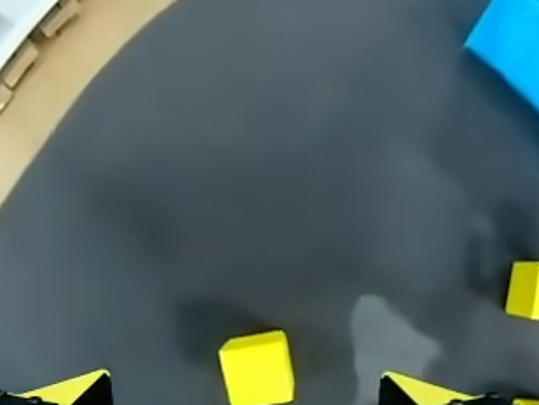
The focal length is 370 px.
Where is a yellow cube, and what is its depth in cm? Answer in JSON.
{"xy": [255, 362], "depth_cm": 16.8}
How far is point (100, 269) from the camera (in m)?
0.215
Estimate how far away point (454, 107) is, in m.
0.186
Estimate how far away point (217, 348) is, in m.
0.201
